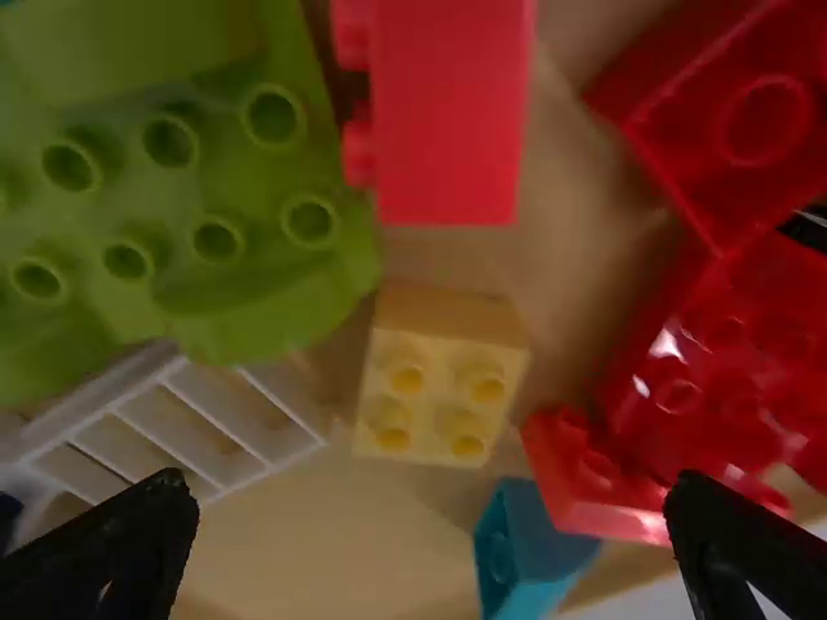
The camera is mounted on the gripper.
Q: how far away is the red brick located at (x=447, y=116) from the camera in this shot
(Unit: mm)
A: 67 millimetres
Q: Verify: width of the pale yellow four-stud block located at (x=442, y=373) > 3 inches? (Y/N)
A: N
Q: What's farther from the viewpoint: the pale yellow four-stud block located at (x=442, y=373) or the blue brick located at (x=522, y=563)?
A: the blue brick
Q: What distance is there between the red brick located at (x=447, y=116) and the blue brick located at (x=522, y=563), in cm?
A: 11.6 centimetres
